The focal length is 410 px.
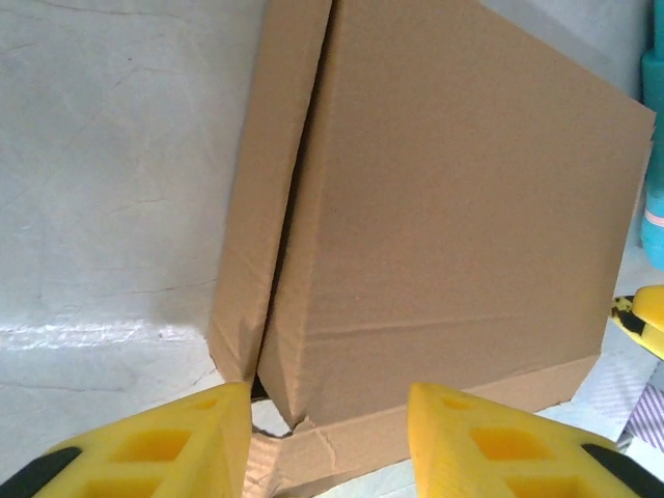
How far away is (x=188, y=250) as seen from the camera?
0.151m

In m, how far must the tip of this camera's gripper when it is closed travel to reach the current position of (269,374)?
0.038

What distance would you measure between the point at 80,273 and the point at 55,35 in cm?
7.1

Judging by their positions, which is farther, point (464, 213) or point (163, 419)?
point (464, 213)

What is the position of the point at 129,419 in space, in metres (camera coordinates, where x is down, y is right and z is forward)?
(0.030, -0.035, 0.072)

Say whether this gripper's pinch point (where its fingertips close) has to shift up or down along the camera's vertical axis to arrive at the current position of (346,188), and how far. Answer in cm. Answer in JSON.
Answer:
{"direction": "up", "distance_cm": 5.3}

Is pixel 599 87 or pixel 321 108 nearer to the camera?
pixel 321 108

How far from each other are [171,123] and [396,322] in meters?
0.100

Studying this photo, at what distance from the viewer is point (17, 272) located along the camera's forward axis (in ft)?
0.408

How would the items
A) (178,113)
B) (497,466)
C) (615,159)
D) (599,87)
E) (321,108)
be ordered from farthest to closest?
(615,159)
(599,87)
(178,113)
(321,108)
(497,466)

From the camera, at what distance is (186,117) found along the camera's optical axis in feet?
0.440

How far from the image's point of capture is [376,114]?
0.117 metres

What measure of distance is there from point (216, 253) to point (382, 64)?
0.296 feet

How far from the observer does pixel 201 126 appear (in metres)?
0.138

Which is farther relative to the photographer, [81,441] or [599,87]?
[599,87]

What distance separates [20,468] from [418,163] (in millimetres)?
178

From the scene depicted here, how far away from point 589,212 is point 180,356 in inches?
8.22

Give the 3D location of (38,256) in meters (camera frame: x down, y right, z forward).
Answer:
(0.002, -0.090, 0.126)

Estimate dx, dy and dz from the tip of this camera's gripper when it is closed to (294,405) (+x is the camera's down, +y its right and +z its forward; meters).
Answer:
(0.011, -0.010, 0.029)

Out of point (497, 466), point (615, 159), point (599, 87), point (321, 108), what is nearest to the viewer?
point (497, 466)

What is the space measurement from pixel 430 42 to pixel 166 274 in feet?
0.388

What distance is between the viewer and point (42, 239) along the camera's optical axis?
125 millimetres

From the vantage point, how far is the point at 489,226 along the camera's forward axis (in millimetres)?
159

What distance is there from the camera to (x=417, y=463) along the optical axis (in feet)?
0.280

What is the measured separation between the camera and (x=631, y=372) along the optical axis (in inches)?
20.19

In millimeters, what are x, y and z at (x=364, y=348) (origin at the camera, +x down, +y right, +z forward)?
(32, 13, 132)

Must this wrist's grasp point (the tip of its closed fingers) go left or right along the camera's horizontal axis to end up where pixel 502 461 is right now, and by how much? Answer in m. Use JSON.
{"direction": "right", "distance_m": 0.026}
